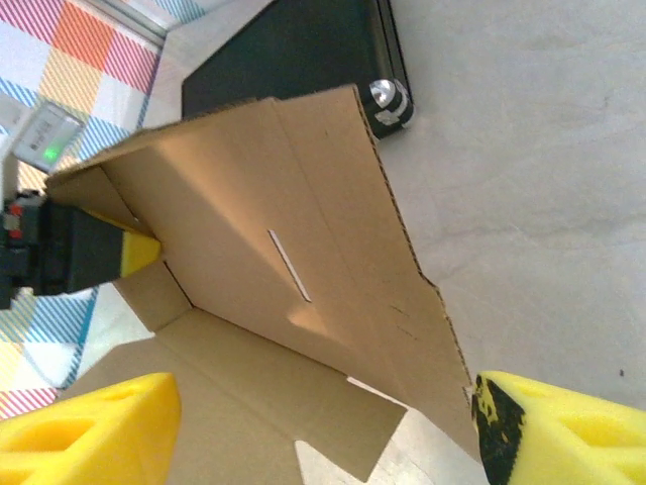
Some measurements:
Check which of the point at <272, 64> and the cardboard located at <262, 243> is farther from the camera.
Answer:
point at <272, 64>
Range to the point at <25, 268>? Use millimetres. Digits only.
Answer:
242
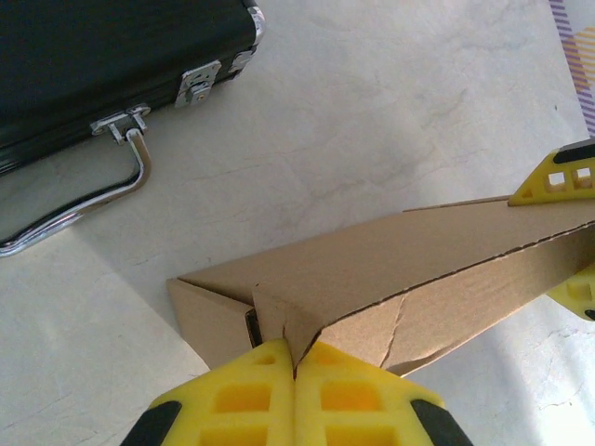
Check which of the point at <274, 321> and the point at <46, 206> is farther from the camera.
Answer:
point at <46, 206>
Range to the metal handle located at <85, 209>? Use millimetres. Digits only.
Answer:
208
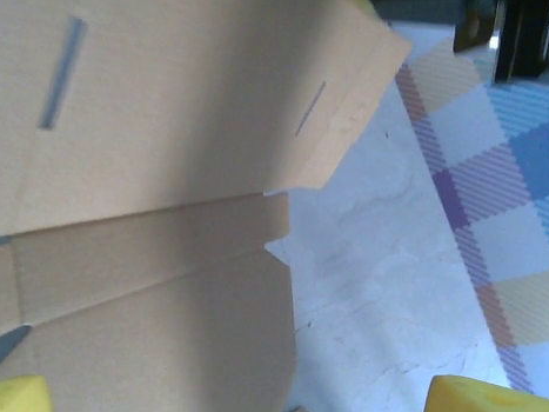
Check which of the cardboard located at <138, 97> and the point at <307, 194> is farther from the camera.
Answer:
point at <307, 194>
Range to the point at <202, 124>? Use millimetres. Digits only.
Answer:
232
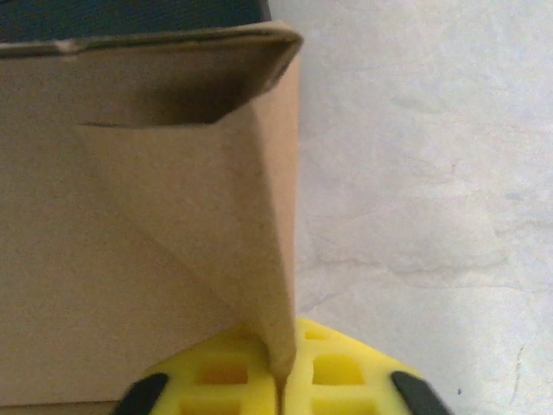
Check which of the point at <492, 15> and the thin upright wall located at <276, 259> is farther from the camera.
Answer:
point at <492, 15>
Range to the point at <320, 371>? Use millimetres. Digits only.
Answer:
71
